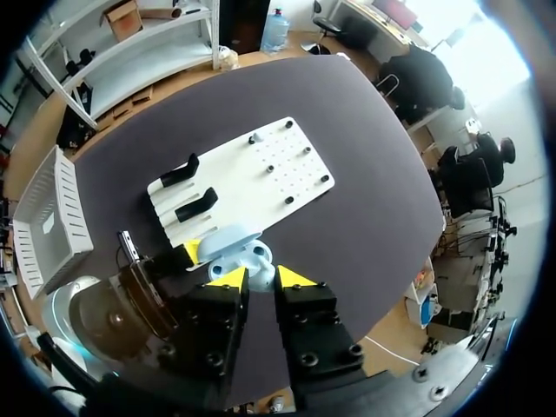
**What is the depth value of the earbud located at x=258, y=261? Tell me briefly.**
0.130 metres.

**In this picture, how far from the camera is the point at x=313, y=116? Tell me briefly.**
Somewhere near 0.353 metres.

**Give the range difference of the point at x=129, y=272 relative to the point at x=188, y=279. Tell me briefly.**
Roughly -0.131 metres.

